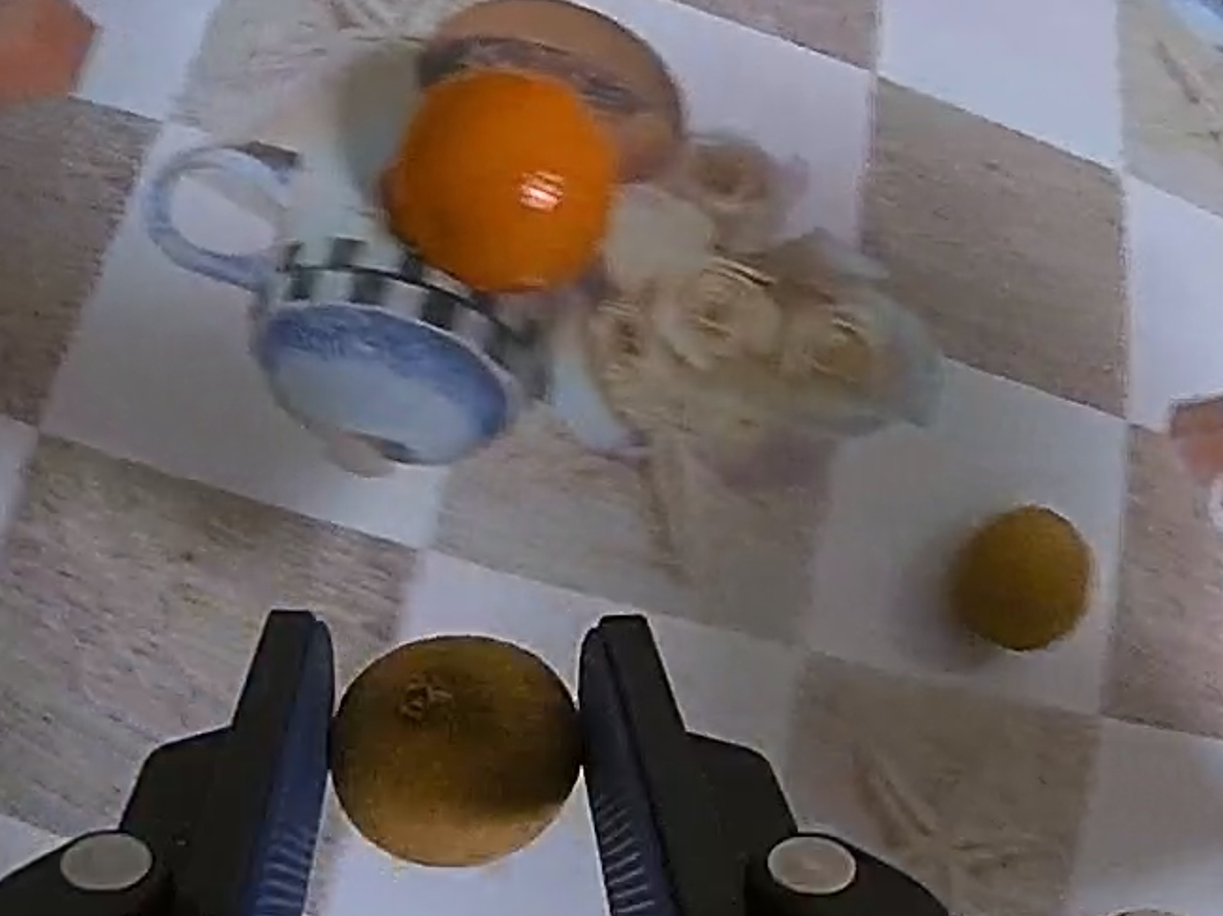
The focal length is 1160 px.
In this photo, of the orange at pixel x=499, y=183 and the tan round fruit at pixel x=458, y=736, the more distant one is the orange.
